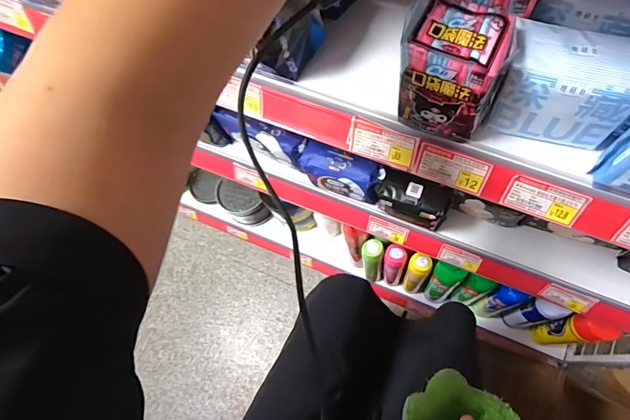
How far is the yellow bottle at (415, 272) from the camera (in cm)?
87.0
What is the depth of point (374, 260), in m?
0.856
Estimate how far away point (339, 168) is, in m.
0.562
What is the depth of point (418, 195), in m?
0.546
